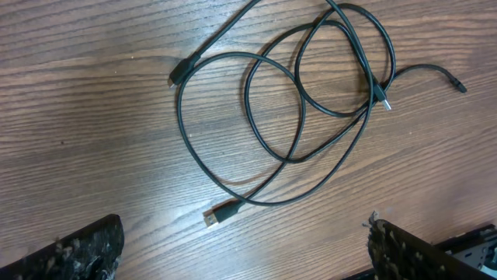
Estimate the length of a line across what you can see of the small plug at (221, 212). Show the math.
True size ≈ 5.0 cm
Endpoints: (204, 221), (242, 202)
Size in pixels = √((242 - 204)² + (221 - 202)²) = 42 px
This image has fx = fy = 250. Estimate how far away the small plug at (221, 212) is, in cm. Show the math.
Distance = focal length · true size / size in pixels = 250 · 5.0 / 42 = 29.8 cm
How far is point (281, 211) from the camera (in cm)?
32.0
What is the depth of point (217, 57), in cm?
23.5
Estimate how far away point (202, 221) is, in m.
0.292
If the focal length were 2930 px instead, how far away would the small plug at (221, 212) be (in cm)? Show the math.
Distance = focal length · true size / size in pixels = 2930 · 5.0 / 42 = 348.8 cm
